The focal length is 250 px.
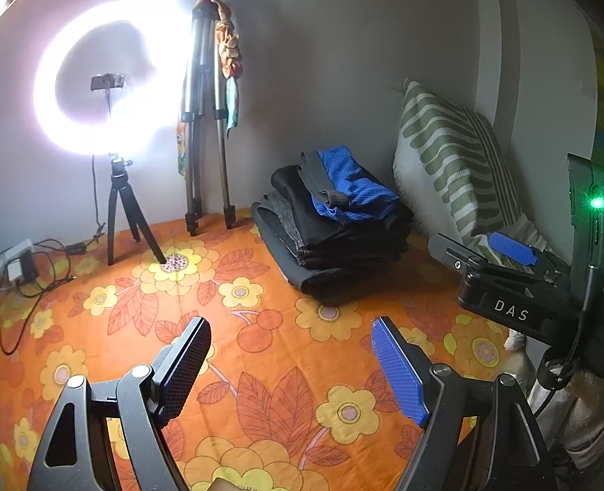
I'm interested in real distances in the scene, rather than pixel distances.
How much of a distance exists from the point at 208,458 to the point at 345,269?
0.315 m

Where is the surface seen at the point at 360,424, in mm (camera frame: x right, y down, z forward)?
(68, 197, 219)

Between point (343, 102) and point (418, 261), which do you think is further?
point (343, 102)

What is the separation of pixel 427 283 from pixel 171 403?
1.576 feet

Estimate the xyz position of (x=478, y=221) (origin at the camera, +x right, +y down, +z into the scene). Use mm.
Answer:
(454, -64, 526)

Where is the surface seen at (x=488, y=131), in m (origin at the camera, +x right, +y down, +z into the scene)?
(0.772, -0.472, 0.738)

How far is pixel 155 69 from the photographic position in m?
0.328

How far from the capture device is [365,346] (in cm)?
31.5

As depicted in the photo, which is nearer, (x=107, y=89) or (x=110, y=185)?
(x=107, y=89)

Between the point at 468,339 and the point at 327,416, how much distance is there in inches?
10.60

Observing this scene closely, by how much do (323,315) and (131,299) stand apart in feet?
1.014

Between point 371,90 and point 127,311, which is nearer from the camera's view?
point 127,311

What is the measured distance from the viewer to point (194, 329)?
9.4 centimetres

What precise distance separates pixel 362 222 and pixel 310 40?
47.7 cm

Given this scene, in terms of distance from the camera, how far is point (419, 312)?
0.377m

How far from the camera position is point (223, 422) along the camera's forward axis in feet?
0.679

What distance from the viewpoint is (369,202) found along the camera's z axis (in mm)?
356

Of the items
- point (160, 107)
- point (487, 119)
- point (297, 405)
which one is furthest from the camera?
point (487, 119)

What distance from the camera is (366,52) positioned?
522 millimetres

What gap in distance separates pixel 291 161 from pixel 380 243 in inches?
13.98

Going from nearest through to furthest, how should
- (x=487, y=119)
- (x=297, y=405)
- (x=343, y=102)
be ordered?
(x=297, y=405)
(x=343, y=102)
(x=487, y=119)

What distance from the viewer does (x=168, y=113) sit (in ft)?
1.350

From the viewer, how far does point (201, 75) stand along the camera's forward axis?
0.361 metres
